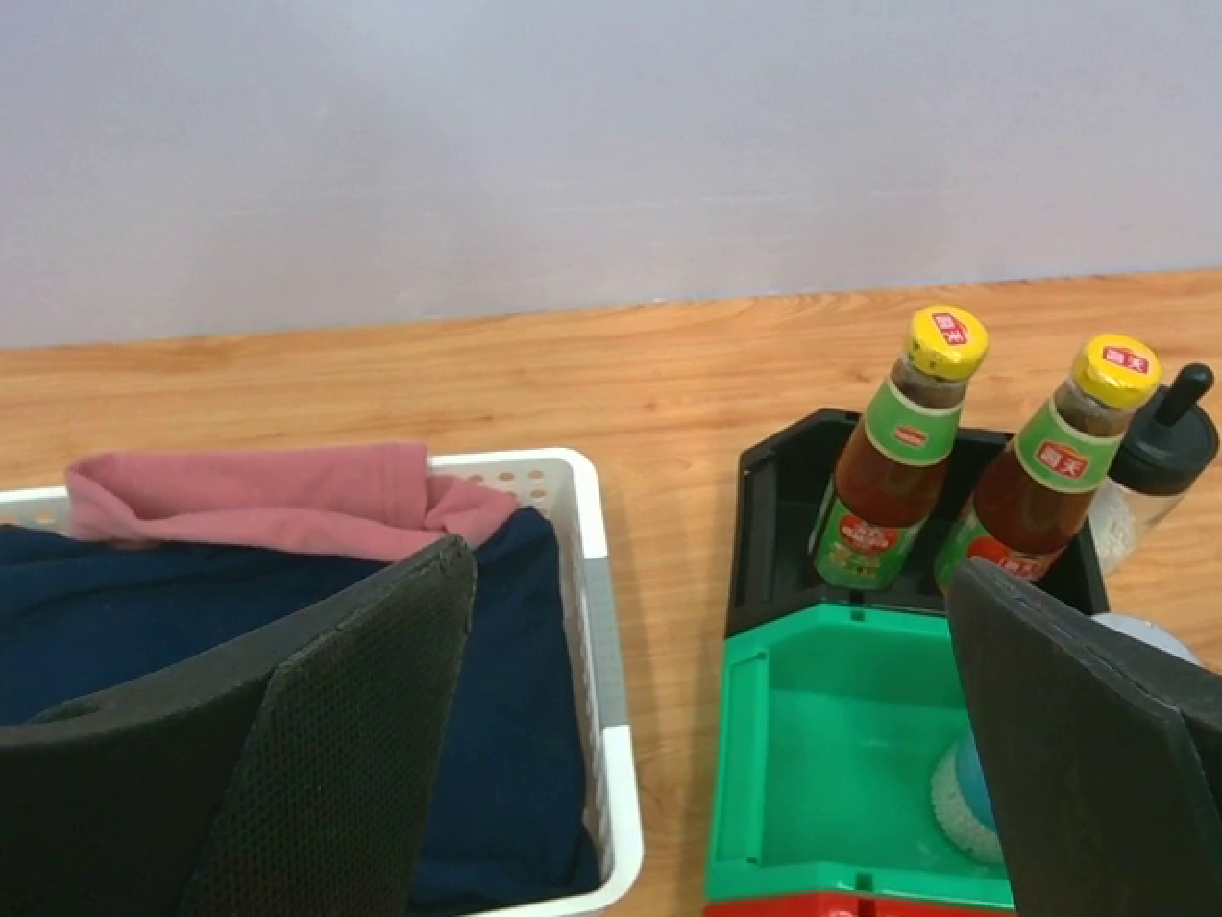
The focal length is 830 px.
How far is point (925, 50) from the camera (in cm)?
49.8
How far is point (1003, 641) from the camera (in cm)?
12.3
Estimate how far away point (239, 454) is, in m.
0.38
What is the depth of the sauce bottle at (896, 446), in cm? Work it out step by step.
Real span ≈ 4.4 cm
Edge pixels: (858, 427), (944, 470)
Span in pixels = sqrt((944 - 858)^2 + (470 - 427)^2) = 96 px
Depth = focal length * real span / span in pixels = 830 * 4.4 / 96 = 38.0 cm
